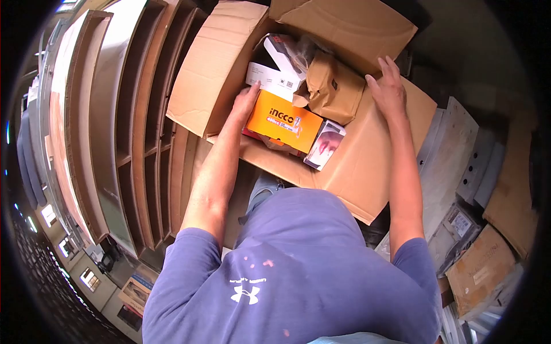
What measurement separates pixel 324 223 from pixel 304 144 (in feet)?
1.01

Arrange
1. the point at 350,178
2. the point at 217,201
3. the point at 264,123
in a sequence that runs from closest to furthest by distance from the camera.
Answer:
the point at 217,201 → the point at 350,178 → the point at 264,123

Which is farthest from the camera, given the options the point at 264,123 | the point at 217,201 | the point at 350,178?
the point at 264,123

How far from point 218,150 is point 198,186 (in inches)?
3.76

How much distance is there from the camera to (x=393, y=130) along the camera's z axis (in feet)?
1.03

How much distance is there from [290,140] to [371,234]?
0.91 meters

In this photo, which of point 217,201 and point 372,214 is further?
point 372,214

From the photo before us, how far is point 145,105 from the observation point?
445 millimetres

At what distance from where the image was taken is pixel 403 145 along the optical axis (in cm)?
30.4

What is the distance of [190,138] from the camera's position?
0.74 meters

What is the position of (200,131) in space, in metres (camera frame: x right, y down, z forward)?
(-0.217, -0.116, 0.474)

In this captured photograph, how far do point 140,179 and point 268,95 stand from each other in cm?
58.9

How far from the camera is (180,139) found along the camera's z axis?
708mm

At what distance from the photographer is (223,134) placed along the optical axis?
0.40 meters

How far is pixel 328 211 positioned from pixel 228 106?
0.41 metres

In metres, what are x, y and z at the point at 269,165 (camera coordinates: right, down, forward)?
(-0.017, -0.015, 0.512)

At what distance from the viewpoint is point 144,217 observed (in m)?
0.66

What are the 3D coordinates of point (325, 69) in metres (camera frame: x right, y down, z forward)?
(0.159, -0.320, 0.473)

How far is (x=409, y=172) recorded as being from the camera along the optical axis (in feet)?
0.99

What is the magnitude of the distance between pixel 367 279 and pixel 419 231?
17.4cm

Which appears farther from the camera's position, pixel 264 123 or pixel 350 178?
pixel 264 123

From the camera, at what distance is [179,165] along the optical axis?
2.490 feet
